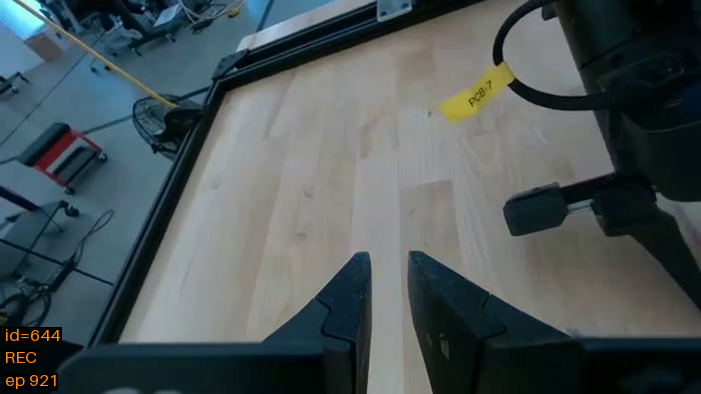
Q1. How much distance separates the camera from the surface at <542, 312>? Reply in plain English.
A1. From where the picture was taken, the surface at <542, 312> is about 233 millimetres away.

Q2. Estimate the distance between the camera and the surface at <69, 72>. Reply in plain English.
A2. The distance from the camera to the surface at <69, 72> is 4686 millimetres.

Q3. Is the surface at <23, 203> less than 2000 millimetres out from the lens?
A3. no

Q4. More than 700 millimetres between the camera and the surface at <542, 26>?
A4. no

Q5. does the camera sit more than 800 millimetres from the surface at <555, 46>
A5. no

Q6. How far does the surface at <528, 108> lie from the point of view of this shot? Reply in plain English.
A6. From the viewpoint of this photo, the surface at <528, 108> is 335 millimetres away.

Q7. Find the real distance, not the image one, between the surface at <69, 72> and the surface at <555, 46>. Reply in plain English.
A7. The direct distance between the surface at <69, 72> and the surface at <555, 46> works out to 6094 millimetres.

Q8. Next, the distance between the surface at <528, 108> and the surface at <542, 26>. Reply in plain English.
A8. The surface at <528, 108> and the surface at <542, 26> sit about 133 millimetres from each other.

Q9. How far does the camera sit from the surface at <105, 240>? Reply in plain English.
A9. Looking through the camera, the surface at <105, 240> is about 2119 millimetres away.

